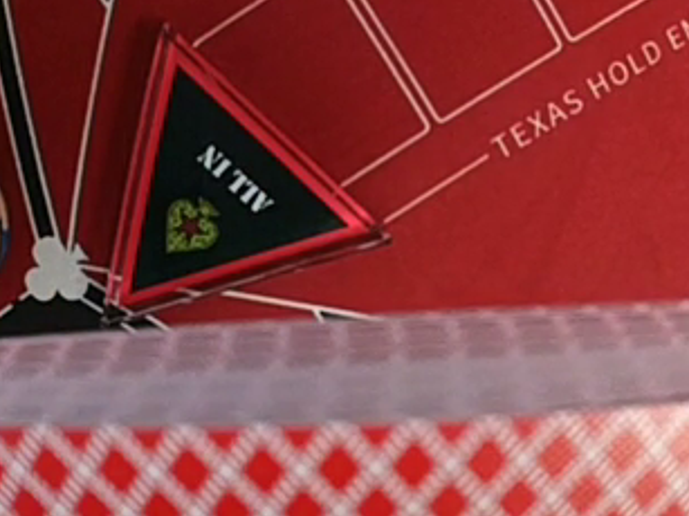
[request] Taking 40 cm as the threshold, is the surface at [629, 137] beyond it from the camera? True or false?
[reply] false
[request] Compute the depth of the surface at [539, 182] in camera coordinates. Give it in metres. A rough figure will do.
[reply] It's about 0.18 m away.
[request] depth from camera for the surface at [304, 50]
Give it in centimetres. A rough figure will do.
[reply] Somewhere near 16 cm.
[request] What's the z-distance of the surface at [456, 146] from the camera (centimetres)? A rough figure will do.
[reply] Estimated at 17 cm.
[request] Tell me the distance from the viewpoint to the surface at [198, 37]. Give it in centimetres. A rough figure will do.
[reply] I'd say 16 cm.
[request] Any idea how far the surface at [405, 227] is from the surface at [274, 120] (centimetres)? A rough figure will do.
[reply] 4 cm or so.
